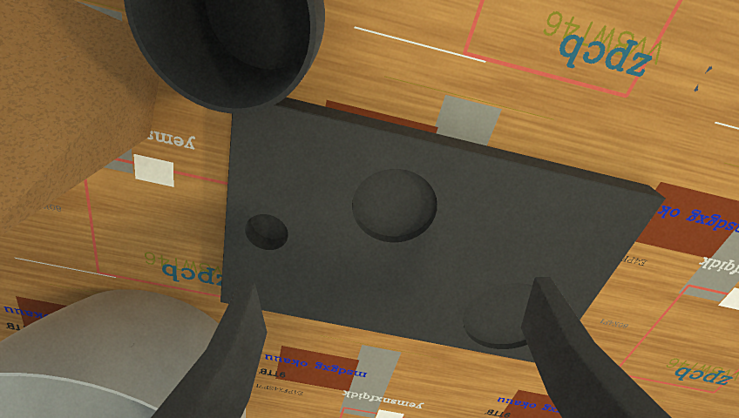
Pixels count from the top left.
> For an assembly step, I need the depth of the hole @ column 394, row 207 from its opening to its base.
About 0.6 cm
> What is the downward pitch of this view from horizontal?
About 60°
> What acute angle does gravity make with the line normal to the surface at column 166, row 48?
About 89°
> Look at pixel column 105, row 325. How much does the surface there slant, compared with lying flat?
About 75°
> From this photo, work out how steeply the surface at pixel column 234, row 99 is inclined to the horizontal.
About 89°
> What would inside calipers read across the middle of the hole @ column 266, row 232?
About 2.3 cm
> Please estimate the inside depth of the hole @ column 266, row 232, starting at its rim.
About 1.1 cm
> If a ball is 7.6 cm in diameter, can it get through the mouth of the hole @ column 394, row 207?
Nope
